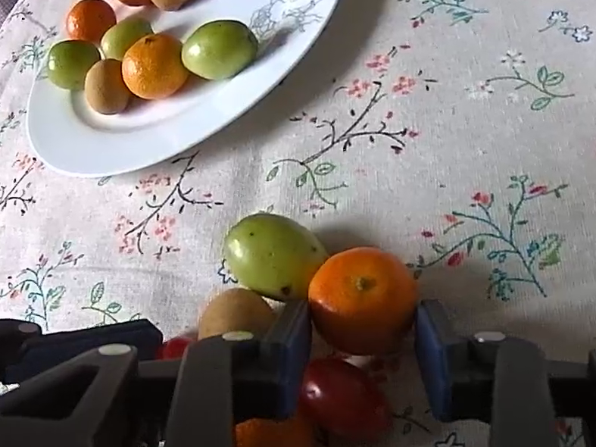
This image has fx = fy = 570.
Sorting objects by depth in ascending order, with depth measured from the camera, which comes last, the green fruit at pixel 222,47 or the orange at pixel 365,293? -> the green fruit
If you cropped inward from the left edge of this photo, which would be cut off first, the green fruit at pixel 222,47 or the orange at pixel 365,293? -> the green fruit
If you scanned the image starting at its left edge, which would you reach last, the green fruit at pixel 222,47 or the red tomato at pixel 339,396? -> the red tomato
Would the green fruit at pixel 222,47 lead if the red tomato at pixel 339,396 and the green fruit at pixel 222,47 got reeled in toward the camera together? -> no
